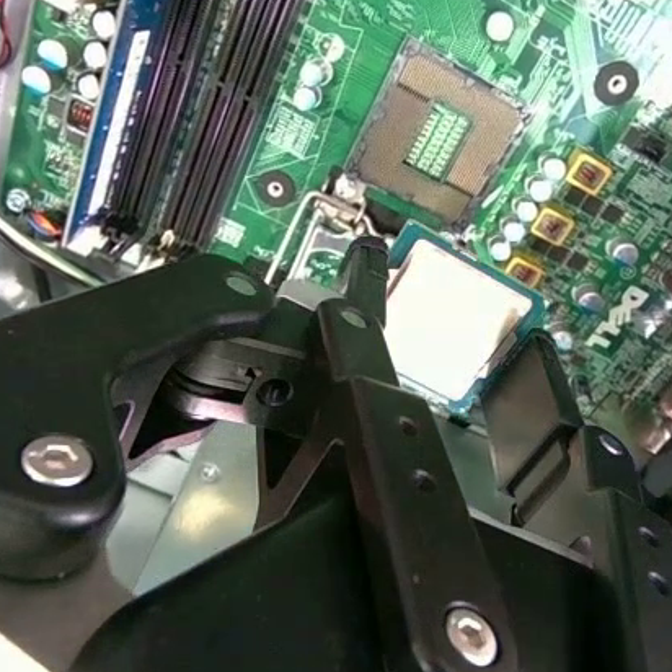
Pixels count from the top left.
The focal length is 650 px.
Q1. To set a cup down as far from the open cpu socket as possible, which side of the image should it go on, left or right?
(a) right (b) left
A1. b

Q2. To set a sponge in the same half of the image as the open cpu socket, should the robot put it in the right or left half?
(a) right (b) left
A2. a

